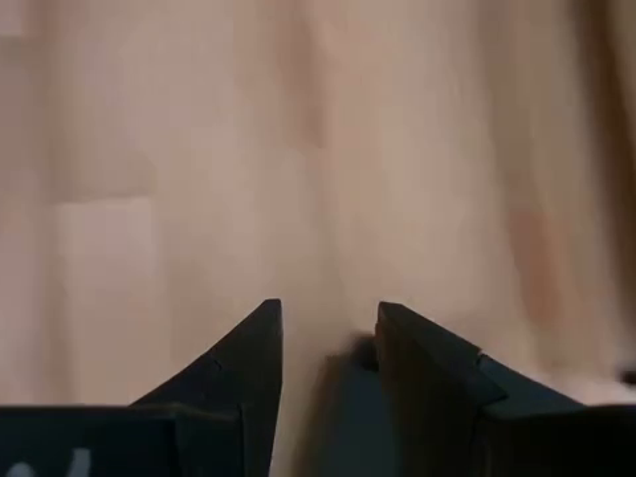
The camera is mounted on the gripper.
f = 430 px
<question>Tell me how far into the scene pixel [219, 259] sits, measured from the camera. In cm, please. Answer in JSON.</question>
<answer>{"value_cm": 20.9}</answer>
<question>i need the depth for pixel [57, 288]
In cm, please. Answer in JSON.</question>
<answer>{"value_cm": 18.4}</answer>
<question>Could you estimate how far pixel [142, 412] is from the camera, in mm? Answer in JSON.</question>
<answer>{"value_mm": 34}</answer>
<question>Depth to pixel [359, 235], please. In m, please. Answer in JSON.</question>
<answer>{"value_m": 0.235}</answer>
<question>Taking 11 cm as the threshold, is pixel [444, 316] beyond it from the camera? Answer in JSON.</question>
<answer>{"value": true}</answer>
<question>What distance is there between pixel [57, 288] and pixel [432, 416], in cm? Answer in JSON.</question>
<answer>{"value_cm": 17.4}</answer>
